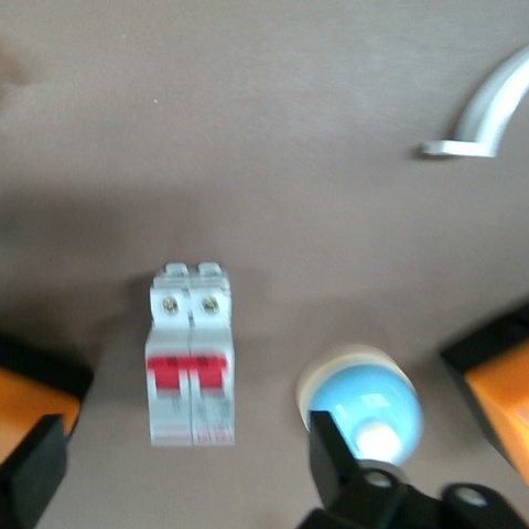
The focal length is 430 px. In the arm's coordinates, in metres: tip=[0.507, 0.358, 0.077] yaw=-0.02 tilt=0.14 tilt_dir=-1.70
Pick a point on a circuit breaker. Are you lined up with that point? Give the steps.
Circuit breaker: pixel (191, 356)
Spot straight below the gripper: (189, 402)
Gap right in the picture ≈ 0.002 m
Gap up in the picture ≈ 0.021 m
Picture right, in the arm's axes = (cos(yaw), sin(yaw)) = (cos(-0.02), sin(-0.02)) = (1.000, -0.020)
Picture up, in the arm's axes = (-sin(yaw), cos(yaw)) = (0.020, 1.000)
Move = gap right × picture right + gap up × picture up = 0.002 × (1.000, -0.020) + 0.021 × (0.020, 1.000) = (0.002, 0.021) m
Goal = tip + move = (0.507, 0.358) + (0.002, 0.021) = (0.509, 0.379) m
Distance to move = √(0.002² + 0.021²) = 0.021 m
Lined up (within 0.02 m)? 0.021 ≥ 0.02, so no
